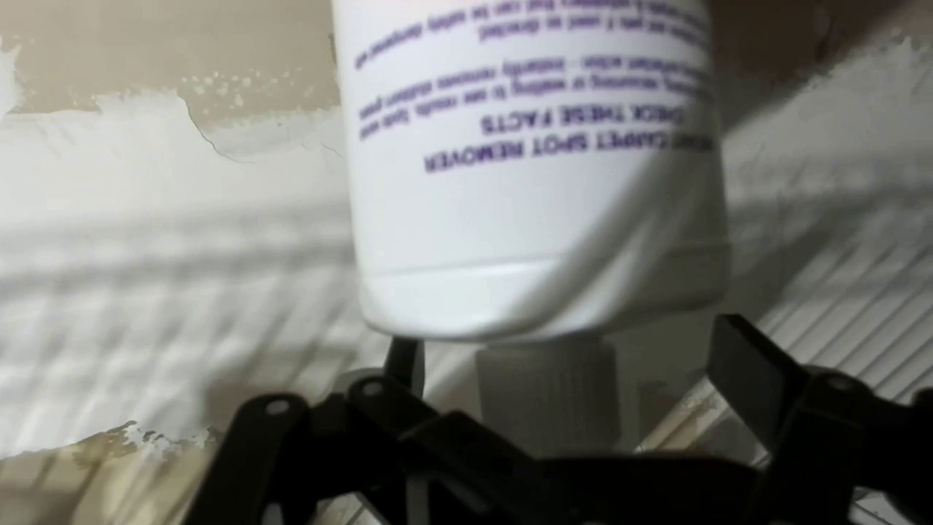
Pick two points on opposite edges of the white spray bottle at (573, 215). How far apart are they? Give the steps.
True span ≈ 7.0 cm
Edge pixels: (354, 235), (724, 202)
Span in the image = √((724 − 354)² + (235 − 202)²) = 371 px
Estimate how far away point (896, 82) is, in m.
0.38
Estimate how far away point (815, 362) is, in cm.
37.5
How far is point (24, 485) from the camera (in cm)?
32.1
